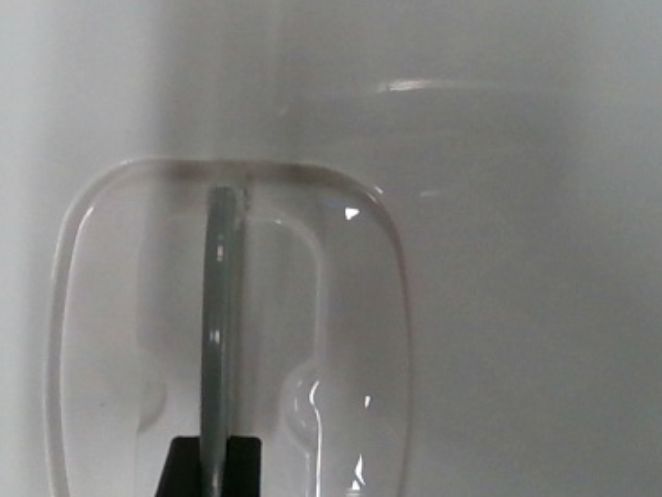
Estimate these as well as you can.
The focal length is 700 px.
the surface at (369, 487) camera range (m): 0.197
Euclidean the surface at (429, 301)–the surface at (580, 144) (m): 0.057
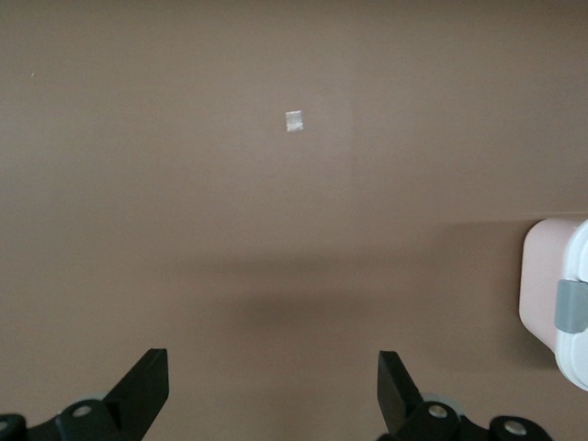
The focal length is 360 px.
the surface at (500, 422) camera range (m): 0.099
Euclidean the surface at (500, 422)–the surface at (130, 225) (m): 0.584
